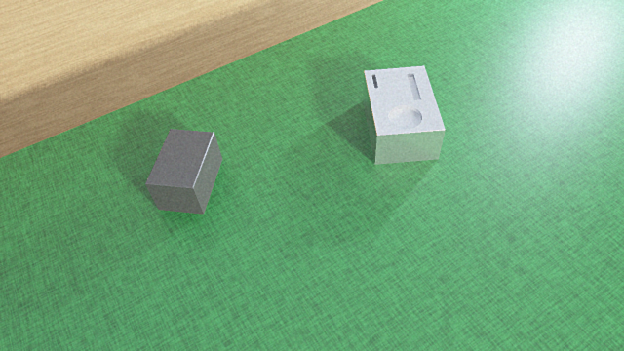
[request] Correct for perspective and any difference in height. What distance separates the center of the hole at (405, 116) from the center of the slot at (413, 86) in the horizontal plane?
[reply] About 5 centimeters
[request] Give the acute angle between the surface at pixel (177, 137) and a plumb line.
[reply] About 90 deg
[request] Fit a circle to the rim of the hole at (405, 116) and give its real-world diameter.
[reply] About 3 centimeters
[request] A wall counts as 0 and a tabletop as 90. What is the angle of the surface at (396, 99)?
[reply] About 90 deg
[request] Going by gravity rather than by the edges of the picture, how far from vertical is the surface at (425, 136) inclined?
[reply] About 0 deg
